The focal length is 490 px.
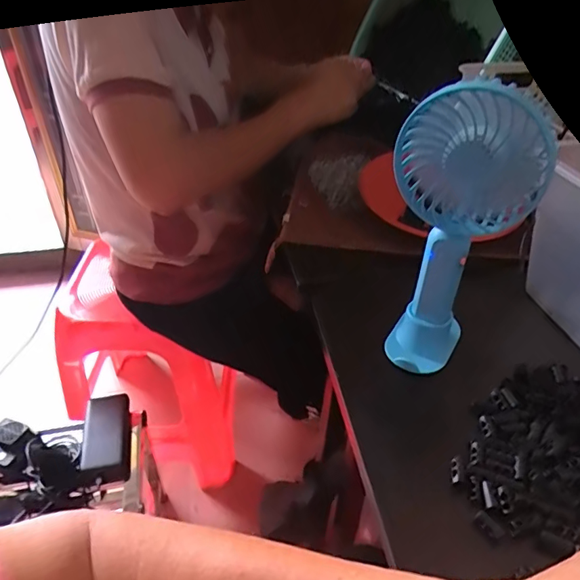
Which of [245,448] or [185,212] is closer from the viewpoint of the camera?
[185,212]

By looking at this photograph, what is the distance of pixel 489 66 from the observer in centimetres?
77.1

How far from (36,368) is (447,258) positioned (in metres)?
1.030

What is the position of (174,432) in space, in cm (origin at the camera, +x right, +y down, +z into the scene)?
(-24.1, 29.8, 102.3)

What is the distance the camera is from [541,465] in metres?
0.333

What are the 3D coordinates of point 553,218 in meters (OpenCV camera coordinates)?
(0.261, -0.071, 0.487)

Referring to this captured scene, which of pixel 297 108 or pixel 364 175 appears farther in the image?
pixel 297 108

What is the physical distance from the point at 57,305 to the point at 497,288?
79.1 cm

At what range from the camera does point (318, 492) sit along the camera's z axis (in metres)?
0.753

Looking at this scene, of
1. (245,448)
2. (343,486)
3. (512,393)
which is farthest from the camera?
(245,448)

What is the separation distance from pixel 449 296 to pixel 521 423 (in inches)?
4.29

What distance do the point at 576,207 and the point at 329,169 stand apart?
31.6 cm

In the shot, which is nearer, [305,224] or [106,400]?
[305,224]

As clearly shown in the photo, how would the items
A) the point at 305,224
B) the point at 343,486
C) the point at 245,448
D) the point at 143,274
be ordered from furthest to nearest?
1. the point at 245,448
2. the point at 143,274
3. the point at 343,486
4. the point at 305,224

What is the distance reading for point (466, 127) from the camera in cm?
32.1

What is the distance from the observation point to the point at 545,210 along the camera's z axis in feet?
1.594

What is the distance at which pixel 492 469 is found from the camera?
0.334 meters

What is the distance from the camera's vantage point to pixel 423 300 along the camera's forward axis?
0.406m

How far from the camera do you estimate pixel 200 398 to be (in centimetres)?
108.0

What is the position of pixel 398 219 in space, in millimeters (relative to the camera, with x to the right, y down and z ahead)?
(130, -85, 586)

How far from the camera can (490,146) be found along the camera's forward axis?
31.8 cm

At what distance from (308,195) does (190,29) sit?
0.377 metres

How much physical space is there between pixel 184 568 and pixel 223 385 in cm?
84.6
